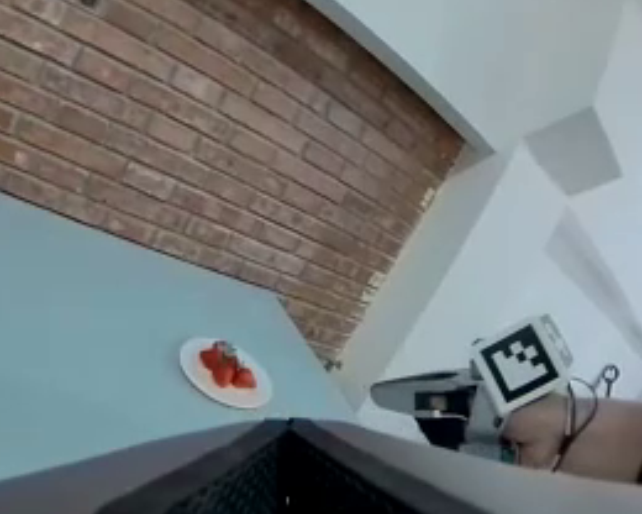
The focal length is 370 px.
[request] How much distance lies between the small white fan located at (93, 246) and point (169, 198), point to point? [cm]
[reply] I don't see a small white fan.
